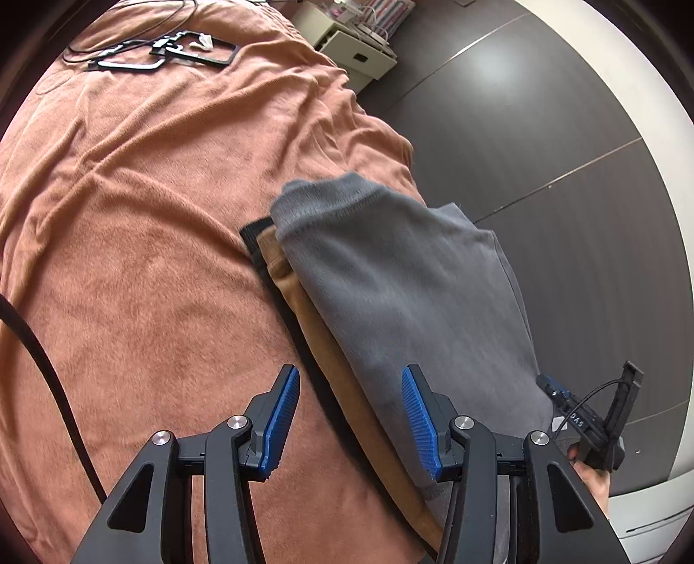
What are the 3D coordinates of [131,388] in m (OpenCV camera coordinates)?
(-0.116, 0.048, 0.101)

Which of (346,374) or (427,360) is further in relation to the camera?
(427,360)

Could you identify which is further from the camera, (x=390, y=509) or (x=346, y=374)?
(x=390, y=509)

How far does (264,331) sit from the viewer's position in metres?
0.16

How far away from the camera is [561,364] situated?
83.2 centimetres

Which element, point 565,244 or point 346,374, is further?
point 565,244

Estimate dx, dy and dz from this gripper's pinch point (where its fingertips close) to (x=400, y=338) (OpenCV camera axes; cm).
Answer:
(3.0, -1.3, 1.7)

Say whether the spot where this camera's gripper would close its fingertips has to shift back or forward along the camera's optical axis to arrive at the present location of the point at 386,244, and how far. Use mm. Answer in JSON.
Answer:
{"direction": "forward", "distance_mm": 33}

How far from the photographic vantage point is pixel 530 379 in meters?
0.25

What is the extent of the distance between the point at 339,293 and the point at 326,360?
37 mm

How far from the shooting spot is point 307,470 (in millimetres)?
145

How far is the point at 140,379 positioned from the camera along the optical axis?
0.11m

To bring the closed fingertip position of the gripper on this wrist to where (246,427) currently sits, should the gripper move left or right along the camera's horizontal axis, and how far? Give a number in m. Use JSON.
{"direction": "left", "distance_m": 0.032}

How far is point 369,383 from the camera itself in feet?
0.43

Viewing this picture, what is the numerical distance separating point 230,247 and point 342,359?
0.334 feet

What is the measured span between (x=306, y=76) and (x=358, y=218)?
11.10 inches

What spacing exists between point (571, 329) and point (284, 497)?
113.6 cm

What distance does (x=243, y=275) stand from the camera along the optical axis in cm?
15.9

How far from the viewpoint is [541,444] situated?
5.8 centimetres

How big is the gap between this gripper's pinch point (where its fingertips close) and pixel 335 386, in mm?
18

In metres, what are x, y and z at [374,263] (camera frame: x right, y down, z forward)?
(0.016, -0.021, 0.154)

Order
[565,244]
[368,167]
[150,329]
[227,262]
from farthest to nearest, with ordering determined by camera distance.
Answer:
[565,244] > [368,167] > [227,262] > [150,329]

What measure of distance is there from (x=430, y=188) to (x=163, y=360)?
1.17 m

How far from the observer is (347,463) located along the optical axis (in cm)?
16.0

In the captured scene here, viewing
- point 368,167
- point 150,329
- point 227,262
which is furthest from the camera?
point 368,167

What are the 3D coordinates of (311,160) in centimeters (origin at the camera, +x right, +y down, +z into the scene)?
(-3.6, -13.8, 23.6)

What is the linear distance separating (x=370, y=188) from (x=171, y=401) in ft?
0.55
